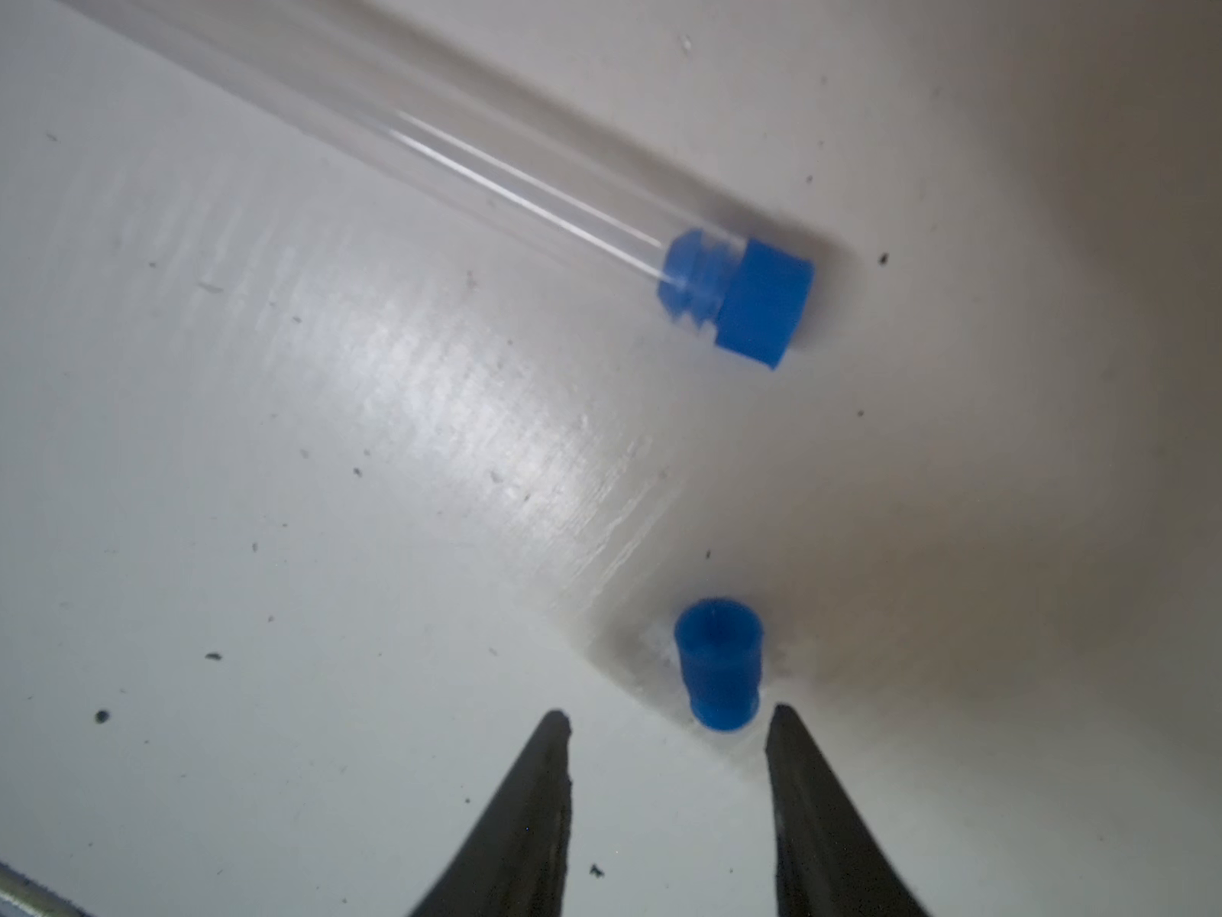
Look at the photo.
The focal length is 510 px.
**Question:** If you removed whichever of the blue stopper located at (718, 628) or the test tube is further left in the image, which would remain?
**Answer:** the blue stopper

**Question:** If the photo were rotated 180 degrees, which side of the blue stopper would the test tube be on, right or left?
**Answer:** right

**Question:** A caption banner slides in from one edge of the photo. From which edge, top or bottom, must it come to cover the test tube before the blue stopper?
**Answer:** top

